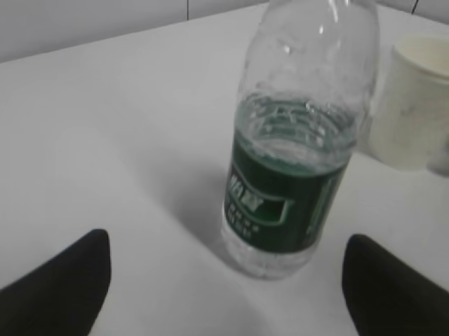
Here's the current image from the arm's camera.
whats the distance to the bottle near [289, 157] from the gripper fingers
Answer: 43 mm away.
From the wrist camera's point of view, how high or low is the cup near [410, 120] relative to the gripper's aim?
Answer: Shift 6 mm up to line up.
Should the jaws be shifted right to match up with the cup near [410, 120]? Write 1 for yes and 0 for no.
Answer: 1
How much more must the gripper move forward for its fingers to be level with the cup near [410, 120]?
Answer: 147 mm ahead.
